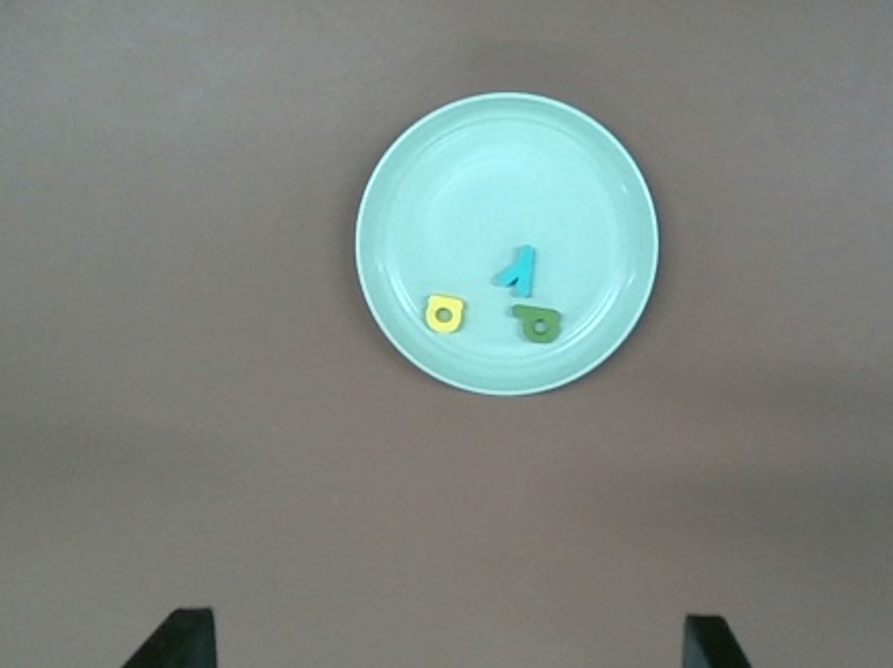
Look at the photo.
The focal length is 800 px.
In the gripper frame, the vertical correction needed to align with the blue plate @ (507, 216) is 10.0 centimeters up.
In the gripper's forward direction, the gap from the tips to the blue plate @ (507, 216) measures 39.0 centimeters.
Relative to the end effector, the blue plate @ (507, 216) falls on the right.
